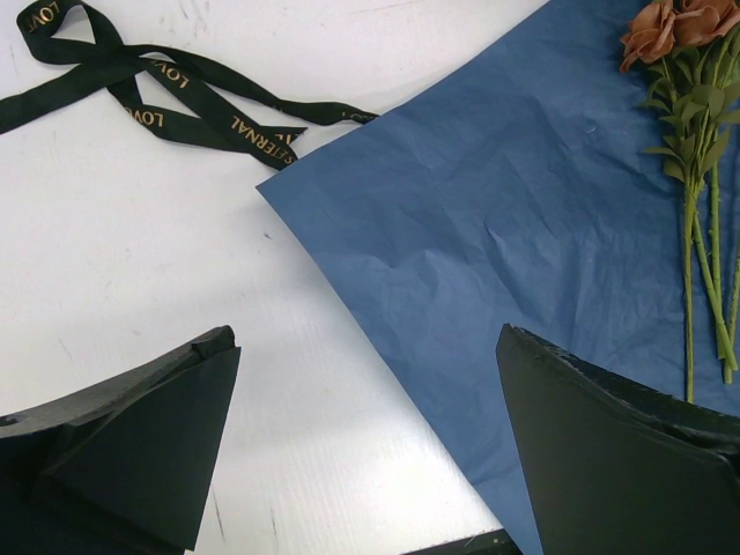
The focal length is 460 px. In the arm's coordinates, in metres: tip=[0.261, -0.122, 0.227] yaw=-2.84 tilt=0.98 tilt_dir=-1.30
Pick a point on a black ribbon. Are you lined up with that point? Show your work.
Black ribbon: pixel (109, 63)
Going straight down, the gripper lands at: (363, 330)
Gap right in the image: about -0.209 m
Gap up in the image: about 0.220 m
Image right, in the arm's axes = (cos(yaw), sin(yaw)) = (cos(-2.84), sin(-2.84)) = (-0.955, -0.297)
Image up, in the arm's axes = (-sin(yaw), cos(yaw)) = (0.297, -0.955)
Move = gap right * image right + gap up * image up = -0.209 * (-0.955, -0.297) + 0.220 * (0.297, -0.955) = (0.265, -0.148) m
New position = tip + move = (0.261, -0.122) + (0.265, -0.148) = (0.526, -0.270) m
Distance to move = sqrt(0.265^2 + (-0.148)^2) = 0.304 m
Lined up (within 0.02 m)? 0.304 >= 0.02, so no
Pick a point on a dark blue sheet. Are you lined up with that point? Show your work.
Dark blue sheet: pixel (500, 201)
Going straight down, the gripper lands at: (363, 330)
Gap right in the image: about 0.108 m
Gap up in the image: about 0.101 m
Image right, in the arm's axes = (cos(yaw), sin(yaw)) = (cos(-2.84), sin(-2.84)) = (-0.955, -0.297)
Image up, in the arm's axes = (-sin(yaw), cos(yaw)) = (0.297, -0.955)
Move = gap right * image right + gap up * image up = 0.108 * (-0.955, -0.297) + 0.101 * (0.297, -0.955) = (-0.073, -0.129) m
New position = tip + move = (0.261, -0.122) + (-0.073, -0.129) = (0.188, -0.251) m
Distance to move = sqrt((-0.073)^2 + (-0.129)^2) = 0.148 m
Lined up (within 0.02 m)? 0.148 >= 0.02, so no
